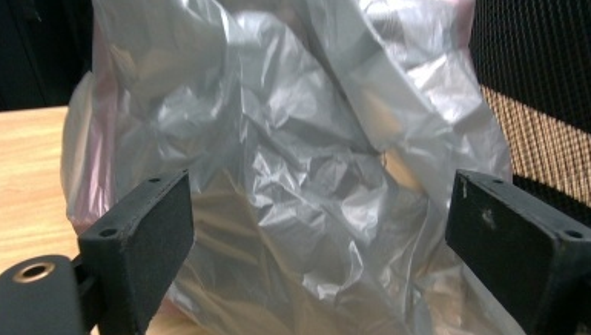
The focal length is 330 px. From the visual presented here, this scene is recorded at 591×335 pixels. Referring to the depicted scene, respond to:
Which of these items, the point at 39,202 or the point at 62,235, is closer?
the point at 62,235

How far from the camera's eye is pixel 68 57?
5.684 feet

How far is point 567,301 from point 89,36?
85.91 inches

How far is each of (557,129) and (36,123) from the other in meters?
0.719

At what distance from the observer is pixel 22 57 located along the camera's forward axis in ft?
3.799

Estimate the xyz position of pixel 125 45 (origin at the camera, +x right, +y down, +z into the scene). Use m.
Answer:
(-0.074, -0.053, 0.143)

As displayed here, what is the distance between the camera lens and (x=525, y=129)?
50.0 cm

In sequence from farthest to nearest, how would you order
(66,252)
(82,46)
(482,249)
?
(82,46), (66,252), (482,249)

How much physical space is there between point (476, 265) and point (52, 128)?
455mm

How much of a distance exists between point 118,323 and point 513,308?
0.083 m

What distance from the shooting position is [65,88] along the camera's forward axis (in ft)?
5.205

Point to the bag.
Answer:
(292,175)

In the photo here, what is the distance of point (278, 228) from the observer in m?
0.122

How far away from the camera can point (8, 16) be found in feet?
3.531

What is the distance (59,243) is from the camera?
0.258 metres

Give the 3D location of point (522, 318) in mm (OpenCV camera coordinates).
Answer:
(48, 32, 70)

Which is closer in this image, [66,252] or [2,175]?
[66,252]

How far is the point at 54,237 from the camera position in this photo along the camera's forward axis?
26.2 centimetres
